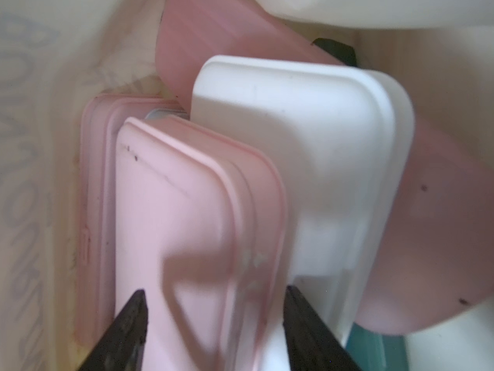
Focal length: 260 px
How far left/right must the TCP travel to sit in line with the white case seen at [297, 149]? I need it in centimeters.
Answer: 2.8 centimeters right
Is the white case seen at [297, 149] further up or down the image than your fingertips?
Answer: up
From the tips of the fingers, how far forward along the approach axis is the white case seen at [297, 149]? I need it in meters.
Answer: about 0.014 meters
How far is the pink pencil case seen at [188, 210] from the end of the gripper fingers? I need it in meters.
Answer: about 0.034 meters
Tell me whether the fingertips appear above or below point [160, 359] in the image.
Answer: above
